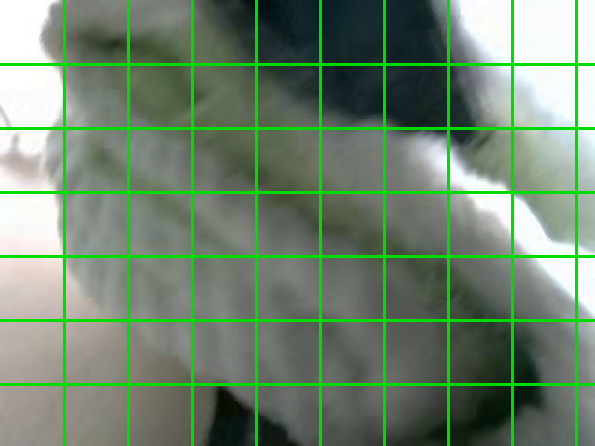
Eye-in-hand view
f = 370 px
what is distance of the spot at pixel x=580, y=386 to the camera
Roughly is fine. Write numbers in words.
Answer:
Seventy-four millimetres
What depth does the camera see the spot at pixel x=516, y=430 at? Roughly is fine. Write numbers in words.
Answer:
Seventy-five millimetres
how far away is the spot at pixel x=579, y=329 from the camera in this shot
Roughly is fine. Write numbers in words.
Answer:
Seventy-three millimetres
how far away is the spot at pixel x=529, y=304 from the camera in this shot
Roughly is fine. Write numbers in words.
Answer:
Seventy-four millimetres
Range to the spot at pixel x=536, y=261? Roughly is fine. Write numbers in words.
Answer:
Seventy-three millimetres
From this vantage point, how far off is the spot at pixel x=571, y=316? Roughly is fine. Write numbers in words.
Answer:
Seventy-three millimetres
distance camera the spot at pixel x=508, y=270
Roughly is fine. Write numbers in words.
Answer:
Seventy-five millimetres
